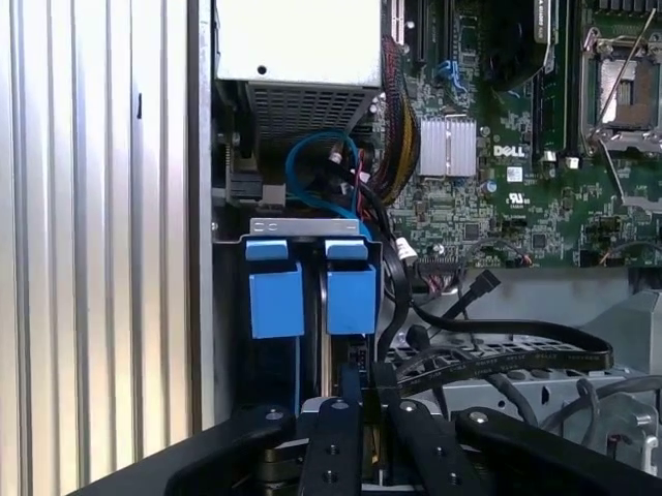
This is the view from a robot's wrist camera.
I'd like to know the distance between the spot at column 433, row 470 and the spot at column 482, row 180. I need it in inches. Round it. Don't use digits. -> eleven inches
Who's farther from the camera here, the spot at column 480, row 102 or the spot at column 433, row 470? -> the spot at column 480, row 102
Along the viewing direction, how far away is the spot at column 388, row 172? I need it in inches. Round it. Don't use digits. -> nine inches
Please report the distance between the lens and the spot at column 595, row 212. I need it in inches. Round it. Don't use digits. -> thirteen inches
